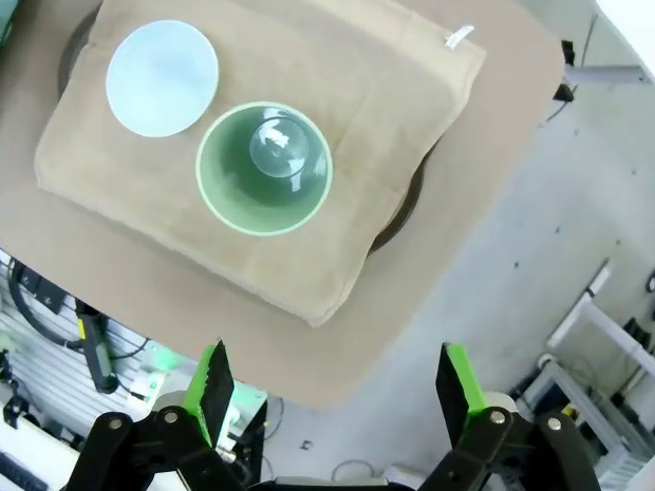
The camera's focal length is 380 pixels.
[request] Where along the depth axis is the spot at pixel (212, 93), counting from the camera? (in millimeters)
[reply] 320
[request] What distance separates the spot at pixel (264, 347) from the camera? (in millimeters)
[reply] 477
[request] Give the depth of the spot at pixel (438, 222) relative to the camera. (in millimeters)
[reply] 430
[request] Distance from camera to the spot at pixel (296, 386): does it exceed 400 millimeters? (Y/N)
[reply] Y
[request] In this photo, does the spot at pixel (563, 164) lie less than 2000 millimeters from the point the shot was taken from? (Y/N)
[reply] Y
